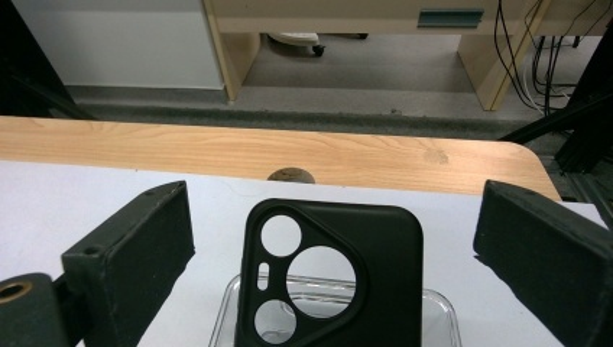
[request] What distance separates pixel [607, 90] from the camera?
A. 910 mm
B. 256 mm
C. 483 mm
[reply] A
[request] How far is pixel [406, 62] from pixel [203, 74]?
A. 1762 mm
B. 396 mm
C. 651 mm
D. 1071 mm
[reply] D
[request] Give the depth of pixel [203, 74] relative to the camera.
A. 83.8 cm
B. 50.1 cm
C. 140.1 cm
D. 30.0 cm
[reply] C
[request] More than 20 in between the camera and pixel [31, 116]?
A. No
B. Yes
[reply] B
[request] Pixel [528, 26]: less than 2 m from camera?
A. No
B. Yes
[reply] B
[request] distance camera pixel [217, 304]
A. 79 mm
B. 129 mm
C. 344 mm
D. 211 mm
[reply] D
